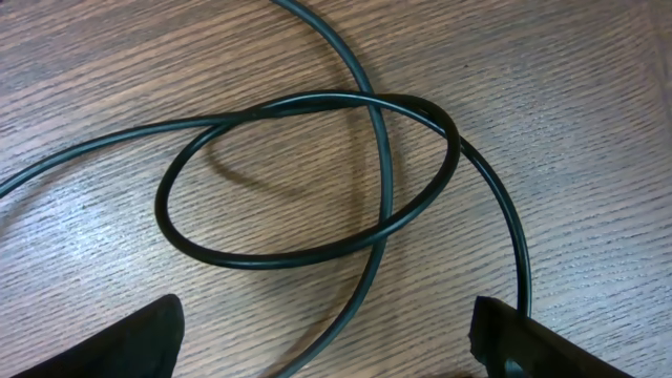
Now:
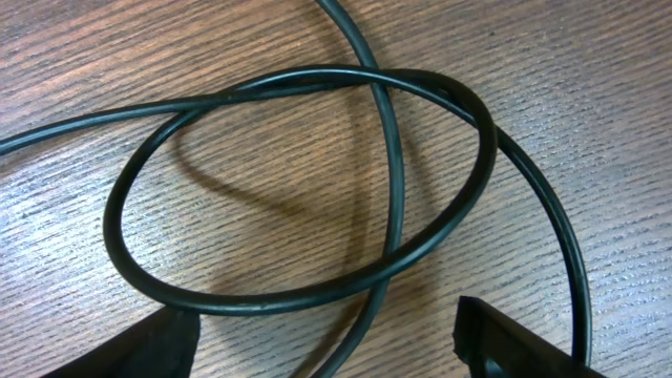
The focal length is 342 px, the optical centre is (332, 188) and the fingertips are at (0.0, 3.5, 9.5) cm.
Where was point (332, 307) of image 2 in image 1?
[333, 286]
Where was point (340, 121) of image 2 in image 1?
[342, 134]
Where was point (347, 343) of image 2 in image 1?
[344, 315]
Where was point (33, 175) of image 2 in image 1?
[91, 174]
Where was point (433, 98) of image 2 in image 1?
[415, 117]
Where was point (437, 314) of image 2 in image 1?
[418, 293]
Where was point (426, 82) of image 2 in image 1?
[410, 104]
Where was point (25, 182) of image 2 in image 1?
[85, 179]
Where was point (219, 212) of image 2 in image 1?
[242, 207]
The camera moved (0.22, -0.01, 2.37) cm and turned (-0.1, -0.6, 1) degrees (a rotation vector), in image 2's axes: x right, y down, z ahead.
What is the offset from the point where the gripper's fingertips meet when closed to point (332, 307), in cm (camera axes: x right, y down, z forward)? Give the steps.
In image 1: (333, 286)
Lens distortion: small
With the camera's turn undone = (333, 286) rotated by (0.1, 0.6, -1) degrees = (338, 285)
Disparity in y = 285 - 307 = -22 px
Pixels from centre = 285 - 188 = 97 px
Depth = (focal length * move down - pixels from centre * move ahead) / disparity = (342 * (-0.01) - 97 * 2.37) / (-22) = (-3.42 - 229.89) / (-22) = -233.31 / (-22) = 10.6 cm
Right of the camera = (x - centre x) * depth / focal length = (332 - 332) * 10.6 / 342 = 0.0 cm
Down from the camera = (y - centre y) * depth / focal length = (307 - 188) * 10.6 / 342 = 3.7 cm
From the fingertips = (right, down, depth) - fingertips = (0.0, 3.7, 10.6) - (0.0, 3.5, 9.5) = (0.0, 0.2, 1.1) cm
Between the fingers? maybe
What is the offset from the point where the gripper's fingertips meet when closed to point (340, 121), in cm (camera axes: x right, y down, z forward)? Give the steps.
In image 1: (342, 134)
Lens distortion: small
With the camera's turn undone = (342, 134) rotated by (0.1, 0.6, -1) degrees = (345, 133)
Disparity in y = 133 - 121 = 12 px
Pixels from centre = 133 - 188 = -55 px
Depth = (focal length * move down - pixels from centre * move ahead) / disparity = (342 * (-0.01) - (-55) * 2.37) / 12 = (-3.42 - (-130.35)) / 12 = 126.93 / 12 = 10.6 cm
Right of the camera = (x - centre x) * depth / focal length = (340 - 332) * 10.6 / 342 = 0.2 cm
Down from the camera = (y - centre y) * depth / focal length = (121 - 188) * 10.6 / 342 = -2.1 cm
From the fingertips = (right, down, depth) - fingertips = (0.2, -2.1, 10.6) - (0.0, 3.5, 9.5) = (0.2, -5.6, 1.1) cm
Between the fingers? no
